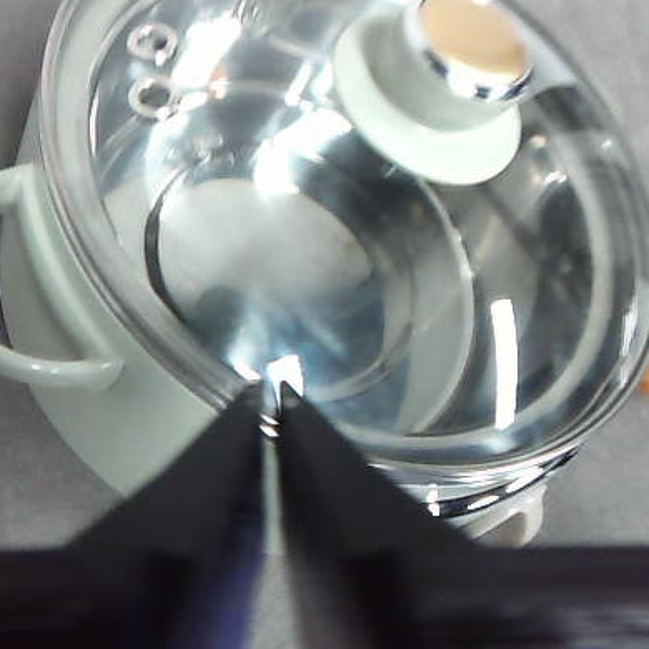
Along the camera's viewing axis, the lid located at (x=341, y=182) is 15.7 in out.
Compared with the jaws, the lid located at (x=341, y=182) is off to the right.
